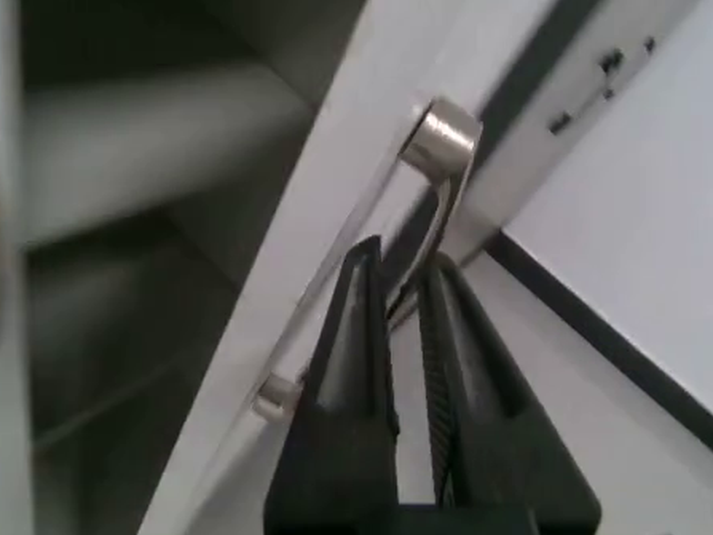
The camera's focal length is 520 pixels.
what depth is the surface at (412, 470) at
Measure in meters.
0.901

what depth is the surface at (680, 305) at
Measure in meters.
1.046

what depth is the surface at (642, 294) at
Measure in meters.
1.084

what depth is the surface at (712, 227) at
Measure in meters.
0.986

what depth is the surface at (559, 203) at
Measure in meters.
1.046

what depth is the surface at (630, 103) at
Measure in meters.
0.990

